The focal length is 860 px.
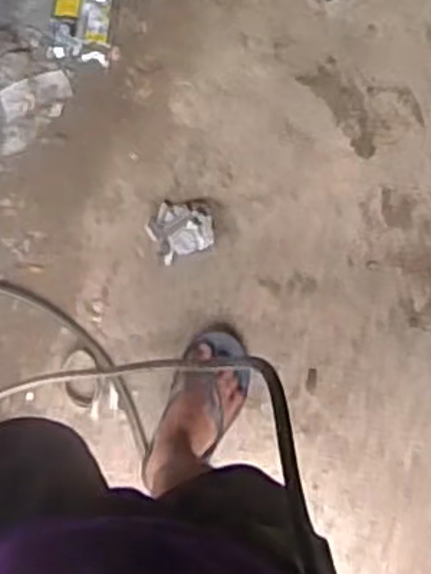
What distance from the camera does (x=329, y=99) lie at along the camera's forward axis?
4.897 feet

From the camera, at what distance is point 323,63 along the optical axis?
1501 mm

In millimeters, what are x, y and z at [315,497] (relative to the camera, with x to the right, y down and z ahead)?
(166, 349, 1554)

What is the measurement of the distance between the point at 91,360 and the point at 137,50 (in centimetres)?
56.1

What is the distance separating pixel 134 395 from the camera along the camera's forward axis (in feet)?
5.035

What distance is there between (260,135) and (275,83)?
0.311 feet

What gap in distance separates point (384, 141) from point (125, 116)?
46.3 cm

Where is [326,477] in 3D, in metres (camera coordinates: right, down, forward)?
(0.187, 0.316, 1.555)

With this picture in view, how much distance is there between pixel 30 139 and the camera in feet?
5.058

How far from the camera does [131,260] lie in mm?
1537

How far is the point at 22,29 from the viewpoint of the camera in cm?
153.8

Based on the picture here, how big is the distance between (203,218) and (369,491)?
21.47 inches

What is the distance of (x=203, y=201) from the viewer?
1525 millimetres

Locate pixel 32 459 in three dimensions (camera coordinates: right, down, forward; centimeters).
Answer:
(-18.3, 16.8, 88.0)

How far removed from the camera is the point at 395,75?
5.015ft

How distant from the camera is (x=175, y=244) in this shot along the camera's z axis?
149.4 cm

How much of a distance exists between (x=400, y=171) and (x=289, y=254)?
0.244 metres
